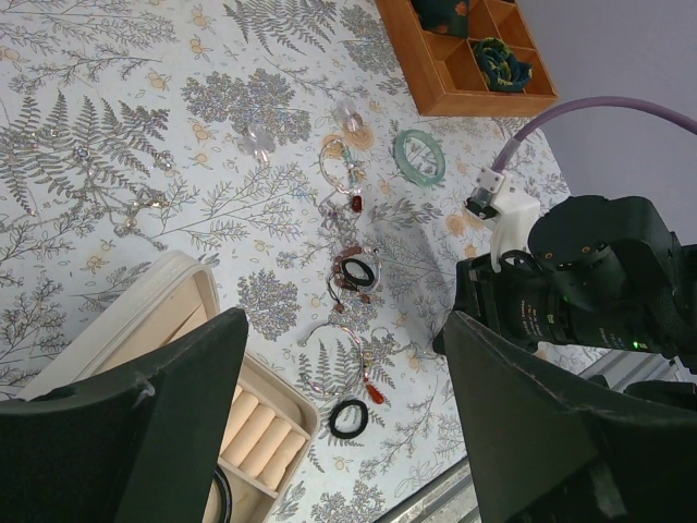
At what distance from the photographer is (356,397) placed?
39.1 centimetres

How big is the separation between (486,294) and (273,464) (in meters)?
0.21

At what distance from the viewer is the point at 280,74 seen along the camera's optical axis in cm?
45.7

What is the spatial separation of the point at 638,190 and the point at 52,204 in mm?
764

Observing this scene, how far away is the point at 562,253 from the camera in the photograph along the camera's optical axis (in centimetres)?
25.7

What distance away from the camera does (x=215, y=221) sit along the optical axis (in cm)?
37.3

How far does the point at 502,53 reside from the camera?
59.9cm

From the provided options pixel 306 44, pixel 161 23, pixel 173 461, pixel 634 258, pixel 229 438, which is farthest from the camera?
pixel 306 44

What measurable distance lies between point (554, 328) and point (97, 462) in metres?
0.33

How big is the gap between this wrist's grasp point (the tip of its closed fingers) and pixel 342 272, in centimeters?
26.3

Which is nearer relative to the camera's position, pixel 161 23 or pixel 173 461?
pixel 173 461

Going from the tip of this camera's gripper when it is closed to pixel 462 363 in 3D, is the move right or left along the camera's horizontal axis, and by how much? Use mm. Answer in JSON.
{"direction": "right", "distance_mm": 38}

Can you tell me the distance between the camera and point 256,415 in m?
0.32

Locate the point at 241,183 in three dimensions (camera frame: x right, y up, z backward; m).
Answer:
(-0.103, 0.078, -0.396)

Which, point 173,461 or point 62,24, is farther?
point 62,24

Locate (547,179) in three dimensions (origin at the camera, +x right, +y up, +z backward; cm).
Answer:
(30.7, 13.8, -66.0)

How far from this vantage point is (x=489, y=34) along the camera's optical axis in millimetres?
629

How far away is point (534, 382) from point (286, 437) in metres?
0.28

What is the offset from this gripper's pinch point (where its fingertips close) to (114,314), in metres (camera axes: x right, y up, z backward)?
(-0.115, -0.005, -0.063)

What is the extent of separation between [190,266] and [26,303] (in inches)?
5.74

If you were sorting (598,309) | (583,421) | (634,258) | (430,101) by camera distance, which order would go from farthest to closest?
(430,101) → (598,309) → (634,258) → (583,421)

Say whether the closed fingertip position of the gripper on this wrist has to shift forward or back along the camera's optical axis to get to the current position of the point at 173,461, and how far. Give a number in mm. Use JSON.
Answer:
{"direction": "back", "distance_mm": 58}

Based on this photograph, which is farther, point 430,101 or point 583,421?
point 430,101

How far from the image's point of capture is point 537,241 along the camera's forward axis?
276mm

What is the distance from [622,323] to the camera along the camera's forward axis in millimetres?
283

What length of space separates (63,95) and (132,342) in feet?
0.82

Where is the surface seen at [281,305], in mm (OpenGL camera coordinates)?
(-62, -34, -381)
